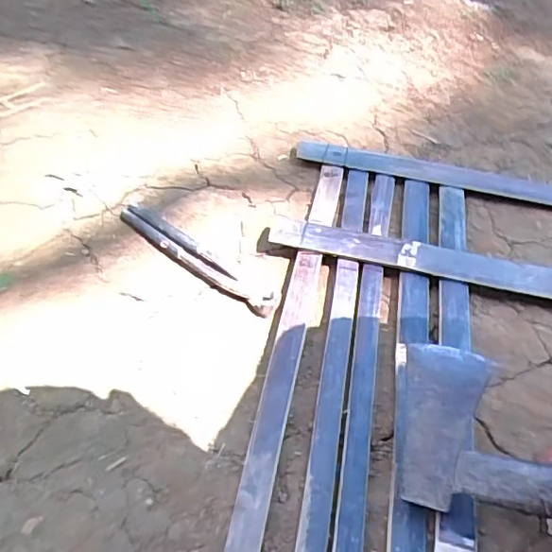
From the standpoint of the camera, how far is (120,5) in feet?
3.50

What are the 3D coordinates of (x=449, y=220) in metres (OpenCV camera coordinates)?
(0.209, -0.067, 0.691)

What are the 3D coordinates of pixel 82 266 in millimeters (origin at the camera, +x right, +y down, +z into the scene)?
(-210, -11, 623)

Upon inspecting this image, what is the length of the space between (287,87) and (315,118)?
0.10 m

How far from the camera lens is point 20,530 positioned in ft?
1.42

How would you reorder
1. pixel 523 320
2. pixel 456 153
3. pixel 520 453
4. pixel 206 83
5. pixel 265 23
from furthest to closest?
pixel 265 23 → pixel 206 83 → pixel 456 153 → pixel 523 320 → pixel 520 453

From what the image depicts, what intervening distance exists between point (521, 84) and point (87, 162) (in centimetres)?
70.2

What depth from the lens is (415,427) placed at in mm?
449

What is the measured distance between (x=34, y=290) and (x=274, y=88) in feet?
1.60

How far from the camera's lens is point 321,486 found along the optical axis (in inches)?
18.10

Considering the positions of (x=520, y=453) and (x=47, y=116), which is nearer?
(x=520, y=453)

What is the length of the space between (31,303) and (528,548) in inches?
19.68

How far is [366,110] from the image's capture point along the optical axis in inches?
33.44

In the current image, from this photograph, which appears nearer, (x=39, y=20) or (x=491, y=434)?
(x=491, y=434)

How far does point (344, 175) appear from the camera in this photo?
73.8 centimetres

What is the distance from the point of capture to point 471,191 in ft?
2.40

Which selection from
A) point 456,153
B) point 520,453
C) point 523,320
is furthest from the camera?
point 456,153

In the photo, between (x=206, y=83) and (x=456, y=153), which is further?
(x=206, y=83)

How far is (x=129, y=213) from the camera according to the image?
26.05 inches

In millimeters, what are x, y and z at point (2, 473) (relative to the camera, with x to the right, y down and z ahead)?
(-221, 159, 465)

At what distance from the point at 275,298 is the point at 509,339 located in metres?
0.25

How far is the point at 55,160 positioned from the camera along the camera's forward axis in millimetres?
732

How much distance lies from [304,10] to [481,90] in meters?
0.34
